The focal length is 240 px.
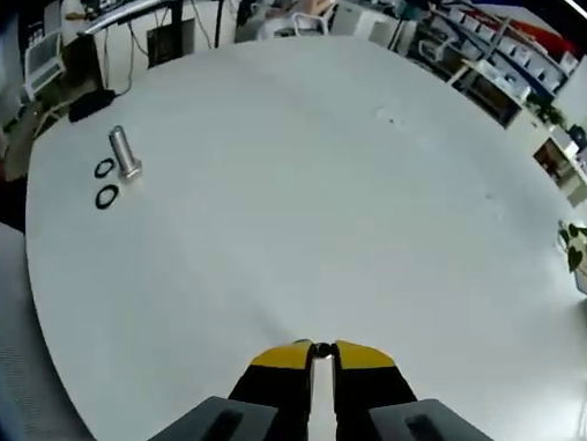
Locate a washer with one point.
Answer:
(324,351)

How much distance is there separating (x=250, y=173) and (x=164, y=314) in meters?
0.170

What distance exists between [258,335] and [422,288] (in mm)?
164

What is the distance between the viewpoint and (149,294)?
178mm

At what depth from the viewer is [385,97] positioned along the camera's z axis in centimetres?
44.3

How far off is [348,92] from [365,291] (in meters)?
0.385

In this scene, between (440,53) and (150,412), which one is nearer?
(150,412)

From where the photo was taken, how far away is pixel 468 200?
0.305m

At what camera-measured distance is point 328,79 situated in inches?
17.53

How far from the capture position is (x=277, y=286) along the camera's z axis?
0.200 m

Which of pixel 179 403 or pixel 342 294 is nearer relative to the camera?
pixel 179 403

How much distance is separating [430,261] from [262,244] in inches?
7.02

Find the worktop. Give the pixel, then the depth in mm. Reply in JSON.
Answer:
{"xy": [312, 188], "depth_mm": 266}

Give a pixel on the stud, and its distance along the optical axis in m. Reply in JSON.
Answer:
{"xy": [123, 152], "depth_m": 0.211}

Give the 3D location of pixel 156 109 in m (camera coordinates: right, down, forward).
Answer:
(-0.225, -0.181, 0.323)

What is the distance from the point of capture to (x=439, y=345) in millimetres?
182

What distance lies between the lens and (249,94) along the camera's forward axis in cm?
36.6

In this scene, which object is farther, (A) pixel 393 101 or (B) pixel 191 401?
(A) pixel 393 101

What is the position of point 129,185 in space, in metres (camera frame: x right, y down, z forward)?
(-0.191, -0.042, 0.236)

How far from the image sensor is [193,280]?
19.2 centimetres
